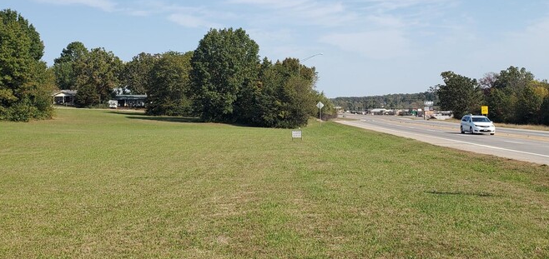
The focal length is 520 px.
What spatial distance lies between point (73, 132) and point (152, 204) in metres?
33.8

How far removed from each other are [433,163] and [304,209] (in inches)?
365

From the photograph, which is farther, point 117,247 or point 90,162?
point 90,162

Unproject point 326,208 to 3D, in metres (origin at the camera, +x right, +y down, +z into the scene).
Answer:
(0.92, 1.39, 9.07)

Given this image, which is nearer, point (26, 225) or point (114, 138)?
point (26, 225)

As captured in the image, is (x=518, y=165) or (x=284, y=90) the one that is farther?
(x=284, y=90)

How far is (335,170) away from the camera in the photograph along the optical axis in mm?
15286

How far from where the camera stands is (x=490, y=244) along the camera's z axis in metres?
6.35

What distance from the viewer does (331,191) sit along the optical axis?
36.1ft

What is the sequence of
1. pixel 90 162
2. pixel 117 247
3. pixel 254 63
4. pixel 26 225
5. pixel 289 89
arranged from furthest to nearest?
pixel 254 63
pixel 289 89
pixel 90 162
pixel 26 225
pixel 117 247

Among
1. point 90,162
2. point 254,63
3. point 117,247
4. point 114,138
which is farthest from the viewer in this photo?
point 254,63

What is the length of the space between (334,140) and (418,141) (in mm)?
5432

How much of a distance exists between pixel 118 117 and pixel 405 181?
74.2 m

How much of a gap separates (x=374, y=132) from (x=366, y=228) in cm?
3569

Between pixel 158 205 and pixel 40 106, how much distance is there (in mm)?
65050

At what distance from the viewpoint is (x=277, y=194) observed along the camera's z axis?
10934 mm

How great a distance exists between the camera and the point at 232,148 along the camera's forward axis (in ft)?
83.5

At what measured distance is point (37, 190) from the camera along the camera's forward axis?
39.5 feet

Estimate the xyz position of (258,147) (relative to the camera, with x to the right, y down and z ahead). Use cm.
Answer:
(-79, 91, 2606)

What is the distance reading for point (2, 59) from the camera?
204 ft

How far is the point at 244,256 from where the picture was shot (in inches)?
242

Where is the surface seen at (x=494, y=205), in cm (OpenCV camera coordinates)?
(398, 138, 913)

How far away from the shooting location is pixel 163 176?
47.1ft
